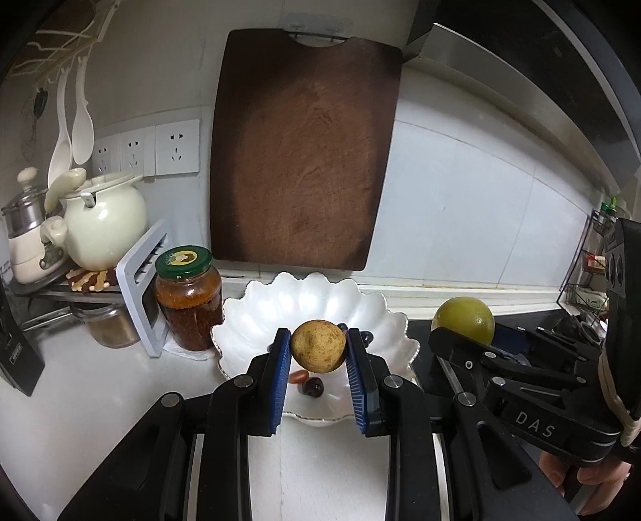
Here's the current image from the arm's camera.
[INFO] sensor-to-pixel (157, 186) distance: 351 mm.
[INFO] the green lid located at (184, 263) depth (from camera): 291 mm.
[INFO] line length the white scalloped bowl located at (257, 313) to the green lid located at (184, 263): 148 mm.
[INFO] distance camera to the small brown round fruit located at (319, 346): 106 mm.
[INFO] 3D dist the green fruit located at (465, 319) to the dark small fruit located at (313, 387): 217 mm.
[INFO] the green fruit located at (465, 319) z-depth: 138 mm.
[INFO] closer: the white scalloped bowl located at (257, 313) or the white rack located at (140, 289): The white rack.
